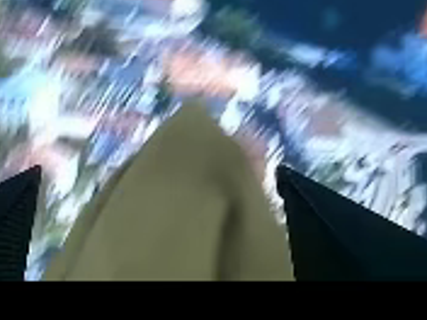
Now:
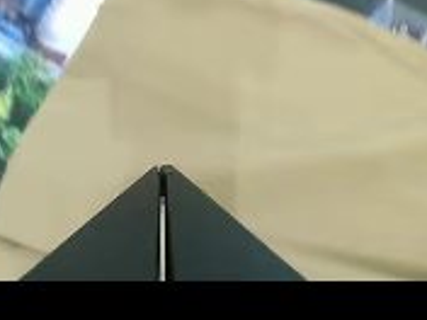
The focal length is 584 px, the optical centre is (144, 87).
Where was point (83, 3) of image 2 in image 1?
out of view
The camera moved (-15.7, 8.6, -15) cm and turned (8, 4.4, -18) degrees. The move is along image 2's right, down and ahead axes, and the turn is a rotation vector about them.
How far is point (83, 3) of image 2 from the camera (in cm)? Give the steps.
Same point in image 1: out of view, so can't triangulate
Depth ≈ 42.2 cm
